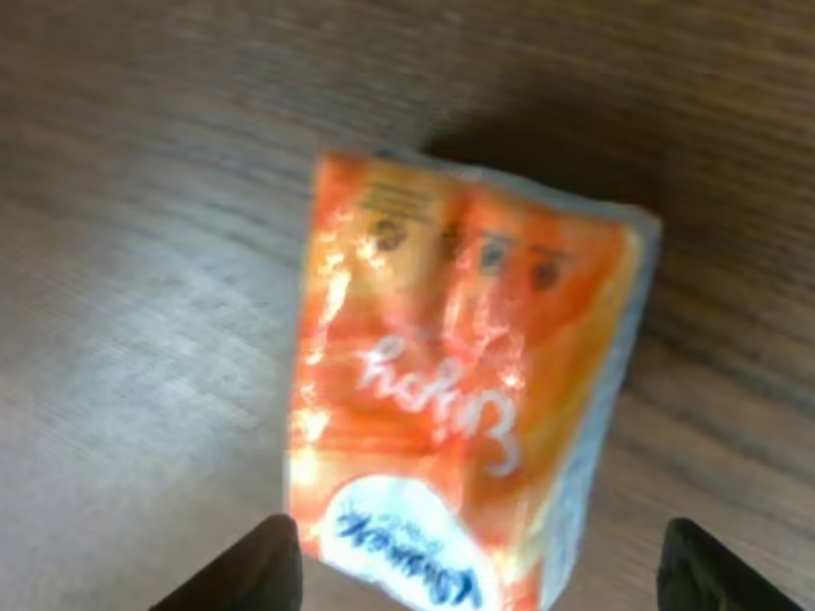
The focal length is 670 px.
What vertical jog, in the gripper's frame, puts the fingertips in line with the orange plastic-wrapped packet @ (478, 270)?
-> 3.8 cm up
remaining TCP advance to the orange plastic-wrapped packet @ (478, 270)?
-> 1.3 cm
